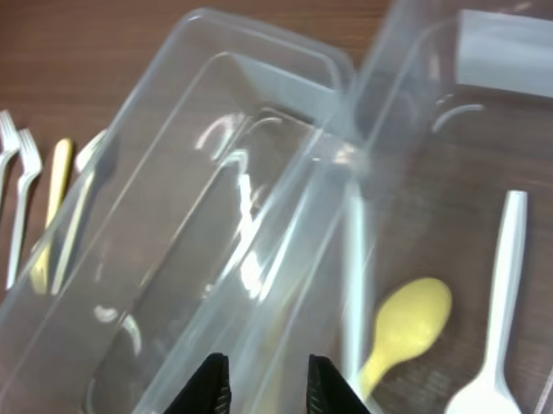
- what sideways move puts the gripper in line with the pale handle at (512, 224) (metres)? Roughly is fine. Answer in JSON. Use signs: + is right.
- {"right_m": 0.14}
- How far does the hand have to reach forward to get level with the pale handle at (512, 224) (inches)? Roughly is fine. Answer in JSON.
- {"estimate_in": 5}
